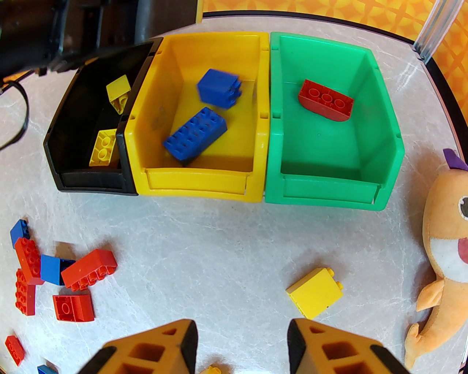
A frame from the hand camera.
If tape were laid horizontally from the left edge of the picture, which would it reach only using more tape, the blue lego seen at column 218, row 87 or the long red lego seen at column 75, row 308? Answer: The blue lego.
Would nudging the camera rightward bring the long red lego seen at column 75, row 308 closer to the middle of the view? Answer: No.
